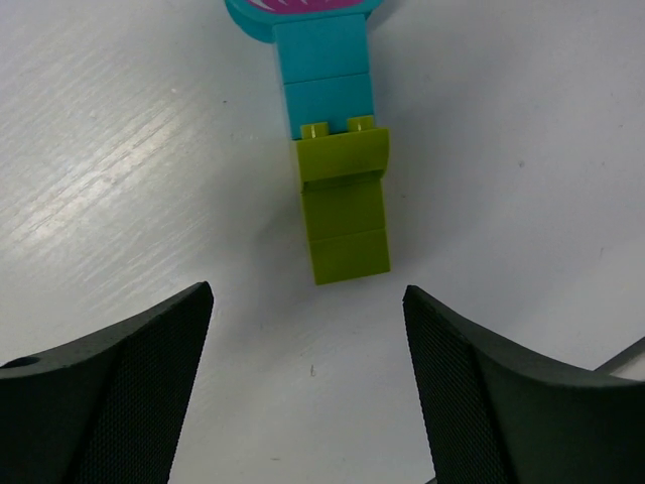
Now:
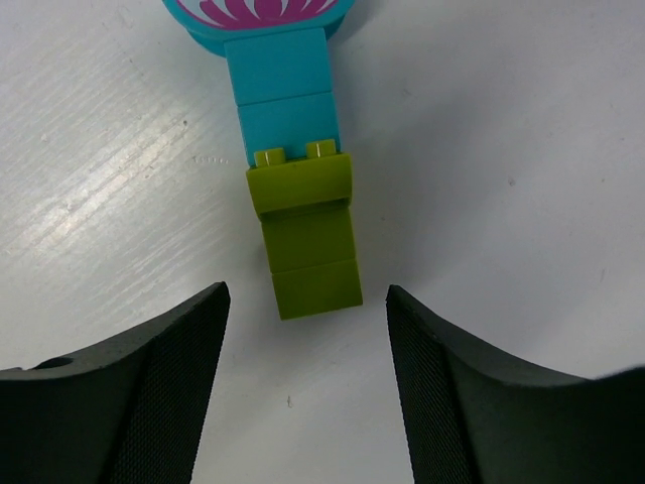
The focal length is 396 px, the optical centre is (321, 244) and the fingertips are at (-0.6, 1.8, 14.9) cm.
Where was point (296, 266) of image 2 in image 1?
[330, 234]
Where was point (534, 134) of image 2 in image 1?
[541, 120]
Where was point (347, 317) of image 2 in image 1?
[375, 284]
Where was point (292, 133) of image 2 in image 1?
[333, 110]
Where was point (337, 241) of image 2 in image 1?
[371, 210]
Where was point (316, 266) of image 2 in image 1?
[352, 233]
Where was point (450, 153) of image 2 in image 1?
[465, 135]
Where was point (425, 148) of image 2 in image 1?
[443, 130]
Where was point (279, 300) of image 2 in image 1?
[315, 267]
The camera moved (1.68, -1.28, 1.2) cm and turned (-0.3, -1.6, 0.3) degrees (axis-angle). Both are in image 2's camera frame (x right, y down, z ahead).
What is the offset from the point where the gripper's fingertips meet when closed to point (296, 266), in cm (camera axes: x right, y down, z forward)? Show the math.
In image 1: (330, 234)
Lens distortion: small
With the camera's turn undone = (330, 234) rotated by (0.3, 1.6, -0.3) degrees = (341, 232)
Shift in x = 341 − 296 = 45 px
Pixels from centre = 341 − 321 = 20 px
Depth = (focal length × move right − pixels from centre × move ahead) ÷ shift = (396 × 1.68 − 20 × 1.2) ÷ 45 = (665.28 − 24) ÷ 45 = 641.28 ÷ 45 = 14.3 cm
Right of the camera = (x − centre x) × depth ÷ focal length = (296 − 321) × 14.3 ÷ 396 = -0.9 cm
Down from the camera = (y − centre y) × depth ÷ focal length = (266 − 244) × 14.3 ÷ 396 = 0.8 cm
From the fingertips = (right, down, depth) − fingertips = (-0.9, 0.8, 14.3) − (-0.6, 1.8, 14.9) = (-0.3, -1.0, -0.6) cm
Between the fingers? maybe
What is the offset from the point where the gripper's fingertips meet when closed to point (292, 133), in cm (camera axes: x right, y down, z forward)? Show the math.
In image 1: (333, 110)
Lens distortion: small
With the camera's turn undone = (333, 110) rotated by (0.3, 1.6, -0.3) degrees = (343, 107)
Shift in x = 343 − 292 = 51 px
Pixels from centre = 343 − 321 = 22 px
Depth = (focal length × move right − pixels from centre × move ahead) ÷ shift = (396 × 1.68 − 22 × 1.2) ÷ 51 = (665.28 − 26.4) ÷ 51 = 638.88 ÷ 51 = 12.5 cm
Right of the camera = (x − centre x) × depth ÷ focal length = (292 − 321) × 12.5 ÷ 396 = -0.9 cm
Down from the camera = (y − centre y) × depth ÷ focal length = (133 − 244) × 12.5 ÷ 396 = -3.5 cm
From the fingertips = (right, down, depth) − fingertips = (-0.9, -3.5, 12.5) − (-0.6, 1.8, 14.9) = (-0.3, -5.3, -2.4) cm
Between the fingers? no
